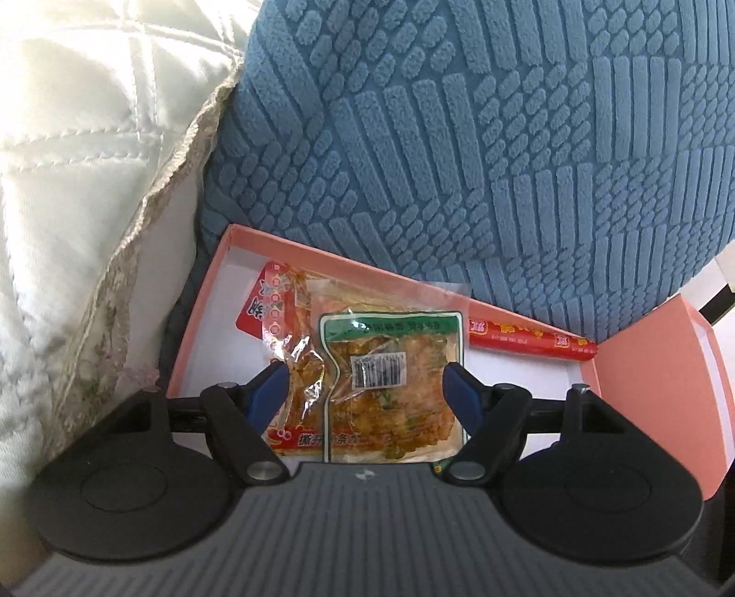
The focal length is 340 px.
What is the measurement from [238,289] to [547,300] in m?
0.203

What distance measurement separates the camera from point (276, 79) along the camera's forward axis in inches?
4.10

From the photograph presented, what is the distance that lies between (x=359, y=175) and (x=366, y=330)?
7.6 centimetres

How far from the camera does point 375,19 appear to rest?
92 millimetres

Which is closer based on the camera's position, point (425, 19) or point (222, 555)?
point (222, 555)

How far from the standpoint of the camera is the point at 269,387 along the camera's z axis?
111 mm

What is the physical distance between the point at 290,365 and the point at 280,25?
0.486 ft

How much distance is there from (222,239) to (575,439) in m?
0.166

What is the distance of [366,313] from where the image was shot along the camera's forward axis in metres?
0.176

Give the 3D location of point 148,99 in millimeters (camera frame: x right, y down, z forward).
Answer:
(-59, -51, 67)

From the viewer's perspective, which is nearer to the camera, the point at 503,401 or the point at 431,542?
the point at 431,542

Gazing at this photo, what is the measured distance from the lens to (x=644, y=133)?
0.381ft

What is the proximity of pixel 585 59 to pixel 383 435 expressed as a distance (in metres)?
0.202

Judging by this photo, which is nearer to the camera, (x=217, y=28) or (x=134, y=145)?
(x=134, y=145)

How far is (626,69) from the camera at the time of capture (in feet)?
0.307

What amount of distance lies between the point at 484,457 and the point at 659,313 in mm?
268

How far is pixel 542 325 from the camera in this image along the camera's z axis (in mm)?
237

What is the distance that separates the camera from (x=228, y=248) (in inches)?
6.75

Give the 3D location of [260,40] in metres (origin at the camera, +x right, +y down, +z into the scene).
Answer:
(-0.039, -0.088, 0.092)

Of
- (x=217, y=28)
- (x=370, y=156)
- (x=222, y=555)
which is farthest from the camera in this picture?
(x=370, y=156)

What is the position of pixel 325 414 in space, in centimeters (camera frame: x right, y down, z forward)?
(-2.3, 6.1, 16.1)

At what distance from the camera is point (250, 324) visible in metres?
0.172

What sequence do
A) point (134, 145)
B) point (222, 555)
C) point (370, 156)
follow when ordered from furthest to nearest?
point (370, 156), point (134, 145), point (222, 555)
